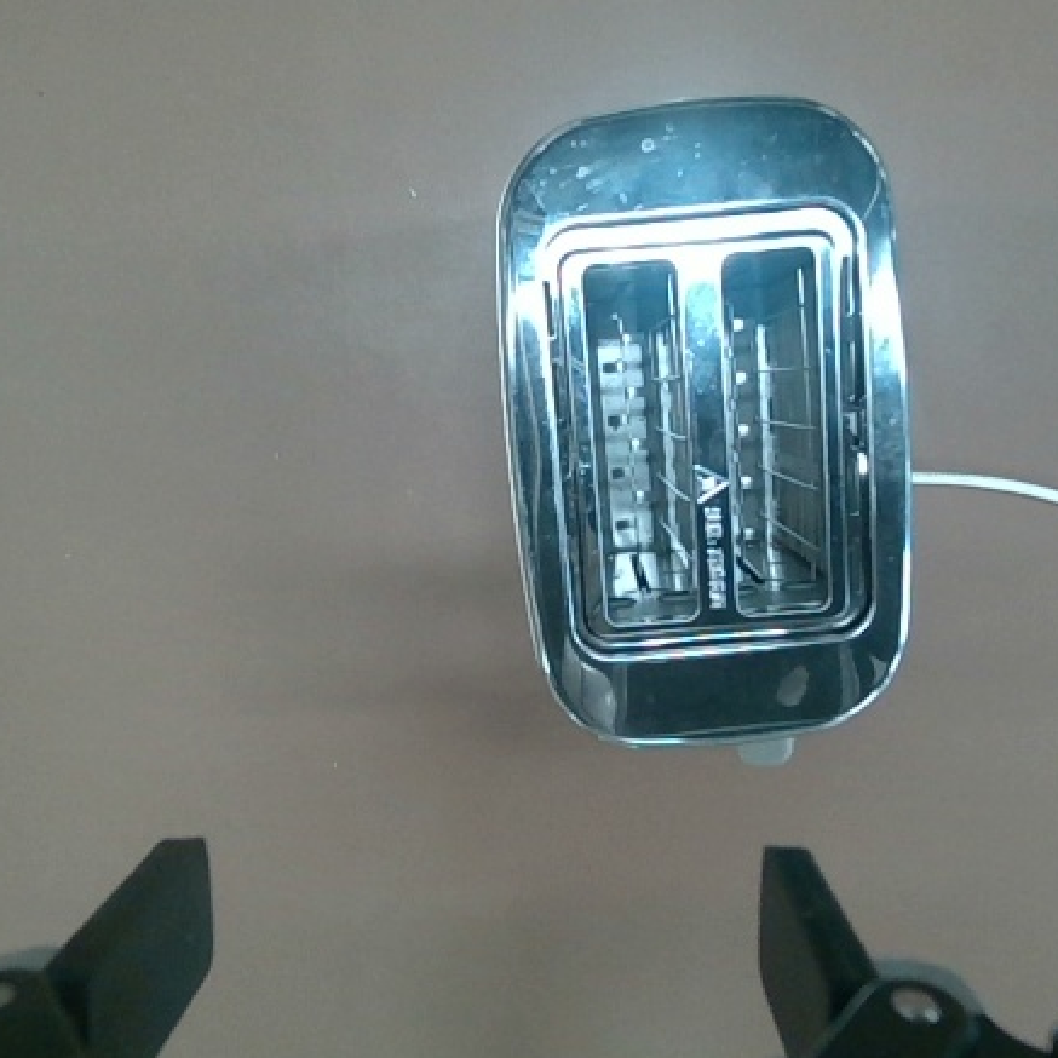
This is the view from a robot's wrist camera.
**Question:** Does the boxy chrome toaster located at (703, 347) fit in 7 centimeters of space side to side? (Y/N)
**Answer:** N

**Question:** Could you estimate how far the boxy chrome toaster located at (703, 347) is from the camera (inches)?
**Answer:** Depth: 14.2 inches.

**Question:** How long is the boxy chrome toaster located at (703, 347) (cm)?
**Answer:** I make the boxy chrome toaster located at (703, 347) about 24.7 centimeters.

